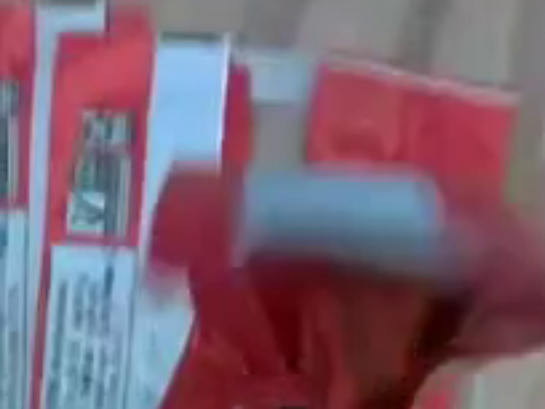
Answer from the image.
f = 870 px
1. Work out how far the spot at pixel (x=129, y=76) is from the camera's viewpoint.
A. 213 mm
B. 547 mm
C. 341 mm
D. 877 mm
A.
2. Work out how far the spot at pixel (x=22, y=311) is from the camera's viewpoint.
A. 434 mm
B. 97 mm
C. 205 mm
C.
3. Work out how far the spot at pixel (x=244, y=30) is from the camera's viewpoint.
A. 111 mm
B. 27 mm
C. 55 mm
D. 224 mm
D.
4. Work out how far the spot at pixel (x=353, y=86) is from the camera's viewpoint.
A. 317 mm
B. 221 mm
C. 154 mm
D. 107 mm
B.
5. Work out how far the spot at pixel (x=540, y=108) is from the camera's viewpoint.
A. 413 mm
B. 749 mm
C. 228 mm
C.
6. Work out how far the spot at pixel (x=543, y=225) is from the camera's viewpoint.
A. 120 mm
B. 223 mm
B.
